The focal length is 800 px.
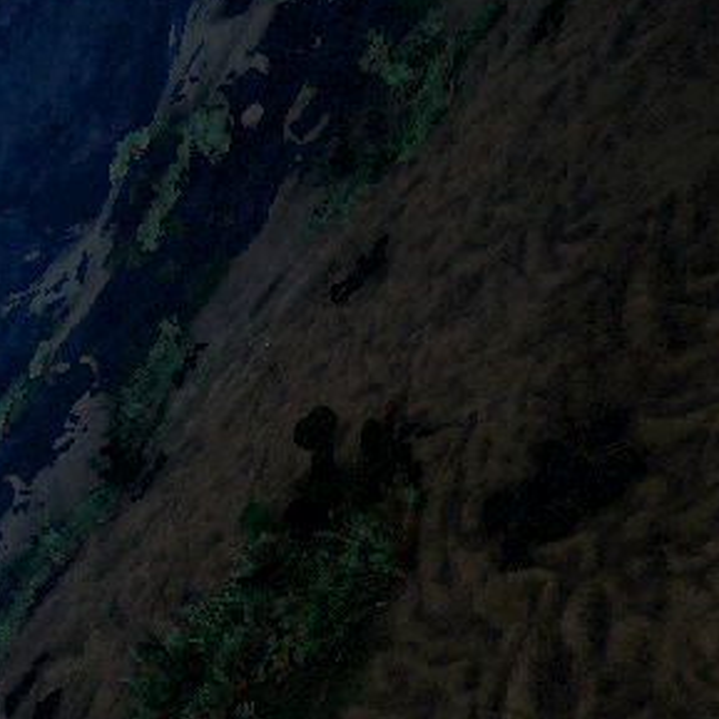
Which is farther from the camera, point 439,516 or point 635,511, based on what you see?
point 439,516

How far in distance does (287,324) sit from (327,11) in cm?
640

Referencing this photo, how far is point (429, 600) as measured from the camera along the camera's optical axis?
345cm

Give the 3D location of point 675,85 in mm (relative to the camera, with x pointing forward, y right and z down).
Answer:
(4803, 1795, -1501)

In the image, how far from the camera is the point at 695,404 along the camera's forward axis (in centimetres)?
292

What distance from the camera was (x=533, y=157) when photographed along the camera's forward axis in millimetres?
5940

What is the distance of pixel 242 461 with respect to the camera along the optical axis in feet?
23.7

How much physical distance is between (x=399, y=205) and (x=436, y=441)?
431 cm

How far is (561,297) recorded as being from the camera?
4318mm

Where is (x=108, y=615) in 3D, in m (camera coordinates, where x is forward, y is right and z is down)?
(7.78, -2.55, 2.63)

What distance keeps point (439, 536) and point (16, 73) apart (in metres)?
21.7

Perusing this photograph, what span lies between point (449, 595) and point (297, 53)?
11814mm

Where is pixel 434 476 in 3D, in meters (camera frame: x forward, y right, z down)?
(4.14, 0.39, 0.64)

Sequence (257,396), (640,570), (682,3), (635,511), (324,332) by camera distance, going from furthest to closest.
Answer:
(257,396), (324,332), (682,3), (635,511), (640,570)

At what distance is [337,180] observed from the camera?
452 inches

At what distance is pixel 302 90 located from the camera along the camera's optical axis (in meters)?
13.3

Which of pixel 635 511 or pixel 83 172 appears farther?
pixel 83 172

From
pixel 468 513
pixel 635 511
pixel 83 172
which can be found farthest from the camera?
pixel 83 172

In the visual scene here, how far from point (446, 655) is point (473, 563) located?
418mm

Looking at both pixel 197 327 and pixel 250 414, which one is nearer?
pixel 250 414

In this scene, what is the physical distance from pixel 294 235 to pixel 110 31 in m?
12.1

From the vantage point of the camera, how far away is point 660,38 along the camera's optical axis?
5375 mm

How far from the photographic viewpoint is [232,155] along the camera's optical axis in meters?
14.1
